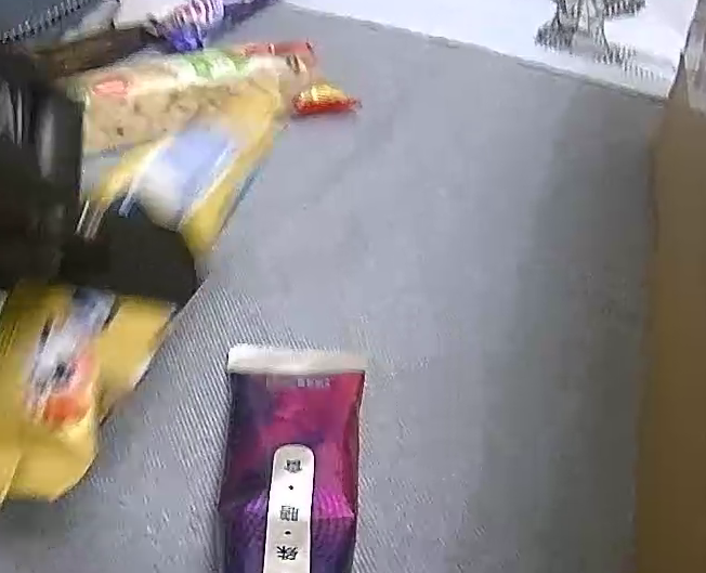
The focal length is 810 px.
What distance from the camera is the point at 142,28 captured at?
0.390m

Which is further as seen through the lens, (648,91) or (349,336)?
(648,91)

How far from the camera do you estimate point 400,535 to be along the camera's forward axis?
19.3cm

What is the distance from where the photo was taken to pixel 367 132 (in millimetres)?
360

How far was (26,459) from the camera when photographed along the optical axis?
5.86 inches

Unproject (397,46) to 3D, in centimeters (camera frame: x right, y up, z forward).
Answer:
(2.7, 13.8, 45.0)

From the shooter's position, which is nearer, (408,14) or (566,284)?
(566,284)

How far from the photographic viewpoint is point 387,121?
37.1 cm

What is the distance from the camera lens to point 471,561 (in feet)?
0.622

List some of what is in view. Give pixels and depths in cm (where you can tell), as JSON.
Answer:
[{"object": "nougat bar", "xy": [183, 94], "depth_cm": 33.6}, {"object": "purple snack packet", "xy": [291, 511]}]

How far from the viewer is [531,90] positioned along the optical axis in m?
0.418

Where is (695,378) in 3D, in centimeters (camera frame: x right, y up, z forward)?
(8.6, -2.0, 18.9)

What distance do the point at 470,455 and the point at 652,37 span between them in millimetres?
409

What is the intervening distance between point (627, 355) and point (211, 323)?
0.136 meters

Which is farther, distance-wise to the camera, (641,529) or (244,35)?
(244,35)

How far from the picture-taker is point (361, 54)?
437 mm

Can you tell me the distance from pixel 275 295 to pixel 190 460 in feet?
0.243

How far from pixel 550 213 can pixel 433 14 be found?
227mm
